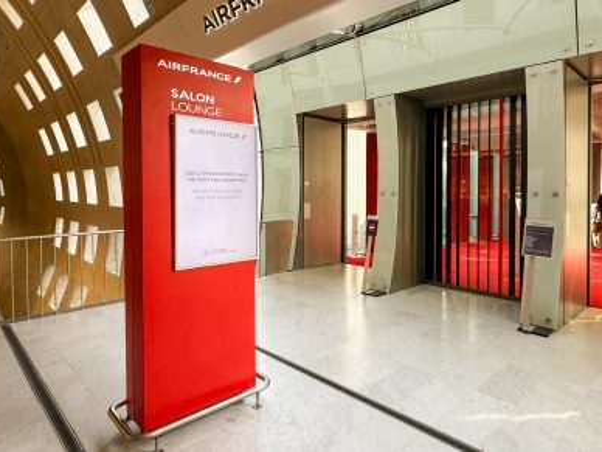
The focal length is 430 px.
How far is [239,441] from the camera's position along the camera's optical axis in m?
2.50

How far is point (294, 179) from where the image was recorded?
767 centimetres

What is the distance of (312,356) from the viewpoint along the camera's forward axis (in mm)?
3763

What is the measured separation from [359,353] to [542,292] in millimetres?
2146

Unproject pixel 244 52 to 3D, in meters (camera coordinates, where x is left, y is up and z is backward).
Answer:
(0.67, 2.15, -5.37)

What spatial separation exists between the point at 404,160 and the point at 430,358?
3171 mm

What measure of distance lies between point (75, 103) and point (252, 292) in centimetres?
1345

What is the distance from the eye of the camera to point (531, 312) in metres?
4.29

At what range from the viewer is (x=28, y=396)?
10.4ft

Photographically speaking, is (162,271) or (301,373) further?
(301,373)

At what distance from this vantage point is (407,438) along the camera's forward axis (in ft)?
7.98

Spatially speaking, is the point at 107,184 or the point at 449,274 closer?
the point at 449,274

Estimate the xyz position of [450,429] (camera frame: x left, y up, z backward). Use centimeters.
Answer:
(-91, -123, -249)

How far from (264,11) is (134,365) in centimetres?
376

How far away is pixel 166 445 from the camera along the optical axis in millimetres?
2529

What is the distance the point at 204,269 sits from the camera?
269 centimetres

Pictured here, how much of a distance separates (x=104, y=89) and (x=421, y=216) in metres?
9.57

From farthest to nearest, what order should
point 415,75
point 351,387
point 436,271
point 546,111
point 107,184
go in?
point 107,184 > point 436,271 > point 415,75 > point 546,111 > point 351,387

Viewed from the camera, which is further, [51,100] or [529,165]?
[51,100]

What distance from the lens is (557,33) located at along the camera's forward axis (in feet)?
13.1

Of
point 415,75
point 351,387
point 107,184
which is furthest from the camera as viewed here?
point 107,184

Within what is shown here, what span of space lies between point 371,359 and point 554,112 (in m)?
3.09

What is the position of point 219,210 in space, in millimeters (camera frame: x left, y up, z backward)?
(488, 96, -2693)
